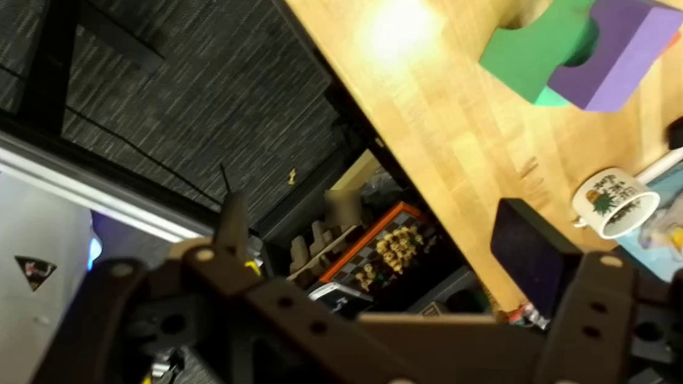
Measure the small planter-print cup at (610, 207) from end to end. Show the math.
True size ≈ 8.5 cm
Opposite edges: (595, 231), (632, 176)
Size in pixels = √((632 − 595)² + (231 − 176)²) = 66 px
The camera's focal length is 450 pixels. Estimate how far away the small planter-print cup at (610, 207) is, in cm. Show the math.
Distance = focal length × true size / size in pixels = 450 × 8.5 / 66 = 58.0 cm
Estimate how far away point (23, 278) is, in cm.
38.3
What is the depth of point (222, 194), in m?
1.79
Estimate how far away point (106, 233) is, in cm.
52.1
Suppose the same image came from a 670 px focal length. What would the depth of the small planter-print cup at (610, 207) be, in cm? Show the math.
Distance = focal length × true size / size in pixels = 670 × 8.5 / 66 = 86.3 cm
